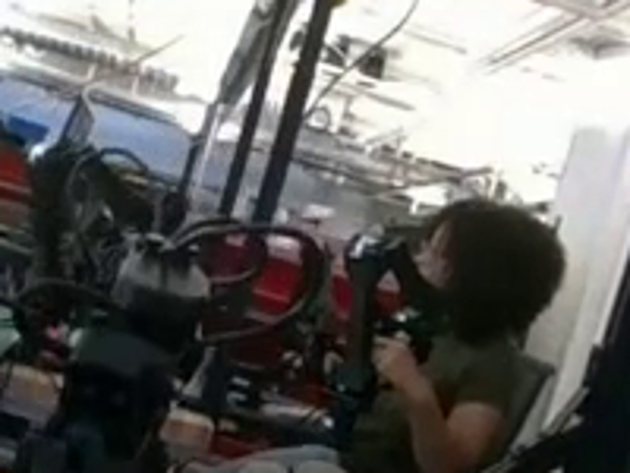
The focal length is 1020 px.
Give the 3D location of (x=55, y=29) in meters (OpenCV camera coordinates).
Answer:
(-1.225, -0.959, 4.776)

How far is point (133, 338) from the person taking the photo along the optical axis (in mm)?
591

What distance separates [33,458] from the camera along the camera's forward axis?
1.834 ft

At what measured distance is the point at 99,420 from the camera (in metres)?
0.581

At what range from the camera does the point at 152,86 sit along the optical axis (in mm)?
4873

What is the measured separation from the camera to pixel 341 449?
85.35 inches

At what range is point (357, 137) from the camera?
4.852 metres

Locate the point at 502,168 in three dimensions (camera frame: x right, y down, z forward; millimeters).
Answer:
(848, -301, 4886)

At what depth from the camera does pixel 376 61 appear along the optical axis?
4.854 metres

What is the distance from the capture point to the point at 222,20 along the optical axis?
16.040ft

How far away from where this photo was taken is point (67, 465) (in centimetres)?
56.5
